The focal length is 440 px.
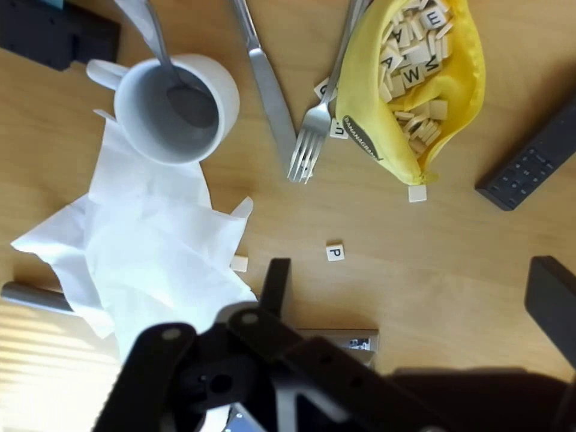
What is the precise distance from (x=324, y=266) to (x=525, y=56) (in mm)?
293

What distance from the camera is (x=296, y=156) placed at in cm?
44.5

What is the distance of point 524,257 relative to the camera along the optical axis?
47.1 centimetres

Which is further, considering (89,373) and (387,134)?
(89,373)

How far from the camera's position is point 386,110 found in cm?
38.1

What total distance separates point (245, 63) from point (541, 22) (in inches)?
10.69

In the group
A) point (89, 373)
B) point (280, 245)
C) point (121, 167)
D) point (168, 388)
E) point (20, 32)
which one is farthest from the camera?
point (89, 373)

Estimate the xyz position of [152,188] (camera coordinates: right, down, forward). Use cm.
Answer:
(-13.9, -2.8, 47.1)

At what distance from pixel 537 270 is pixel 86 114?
1.429 ft

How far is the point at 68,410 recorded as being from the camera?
2.088ft

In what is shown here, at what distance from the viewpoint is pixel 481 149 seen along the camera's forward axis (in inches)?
16.84

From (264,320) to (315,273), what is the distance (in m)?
0.394

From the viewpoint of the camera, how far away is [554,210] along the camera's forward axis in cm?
44.5

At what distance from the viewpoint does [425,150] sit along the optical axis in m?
0.410

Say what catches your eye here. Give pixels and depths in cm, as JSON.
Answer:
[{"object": "banana bag", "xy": [360, 90], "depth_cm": 37.8}]

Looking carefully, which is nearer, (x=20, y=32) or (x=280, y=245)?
(x=20, y=32)

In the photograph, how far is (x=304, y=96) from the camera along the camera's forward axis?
426 mm

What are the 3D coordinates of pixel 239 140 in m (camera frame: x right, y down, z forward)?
(-0.048, -0.076, 0.450)
